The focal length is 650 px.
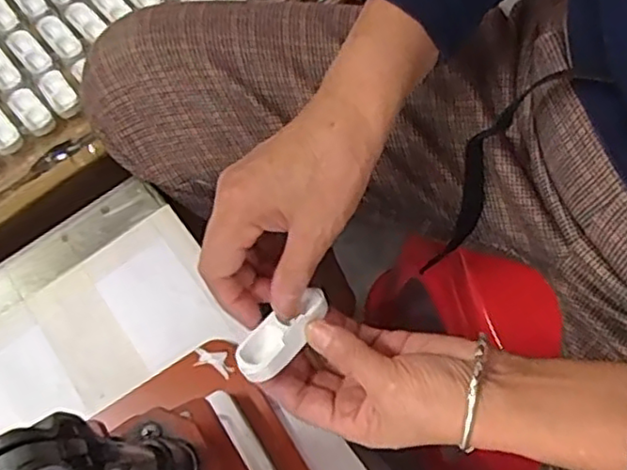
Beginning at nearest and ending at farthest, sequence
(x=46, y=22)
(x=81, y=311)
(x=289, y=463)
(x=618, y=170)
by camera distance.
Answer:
(x=618, y=170)
(x=289, y=463)
(x=81, y=311)
(x=46, y=22)

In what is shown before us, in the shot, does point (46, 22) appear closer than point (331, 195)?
No

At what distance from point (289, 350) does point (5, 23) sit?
0.514 metres

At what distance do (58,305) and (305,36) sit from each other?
0.846ft

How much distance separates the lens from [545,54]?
0.383 m

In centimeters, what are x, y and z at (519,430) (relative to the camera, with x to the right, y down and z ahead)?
(10.6, 10.0, 32.8)

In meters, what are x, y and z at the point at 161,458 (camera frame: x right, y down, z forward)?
(-0.059, 0.088, 0.266)

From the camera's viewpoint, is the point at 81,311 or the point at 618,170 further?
the point at 81,311

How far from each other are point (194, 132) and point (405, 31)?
18.0cm

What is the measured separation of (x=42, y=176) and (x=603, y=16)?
0.461 metres

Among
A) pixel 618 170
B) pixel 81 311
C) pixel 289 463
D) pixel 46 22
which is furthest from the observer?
pixel 46 22

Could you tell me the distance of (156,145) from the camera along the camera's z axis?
1.525ft

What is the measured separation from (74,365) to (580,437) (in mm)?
329

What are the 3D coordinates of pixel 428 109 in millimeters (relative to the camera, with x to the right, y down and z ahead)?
(78, -85, 431)

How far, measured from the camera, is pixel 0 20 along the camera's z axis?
2.226ft

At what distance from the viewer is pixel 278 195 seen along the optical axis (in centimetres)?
34.2

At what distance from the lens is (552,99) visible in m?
0.370

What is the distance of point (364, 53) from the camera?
1.126 ft

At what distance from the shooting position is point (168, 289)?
1.559 ft

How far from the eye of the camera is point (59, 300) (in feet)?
1.569

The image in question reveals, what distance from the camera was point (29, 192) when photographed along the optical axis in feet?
1.873

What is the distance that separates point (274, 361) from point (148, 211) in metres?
0.190

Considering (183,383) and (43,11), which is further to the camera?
(43,11)
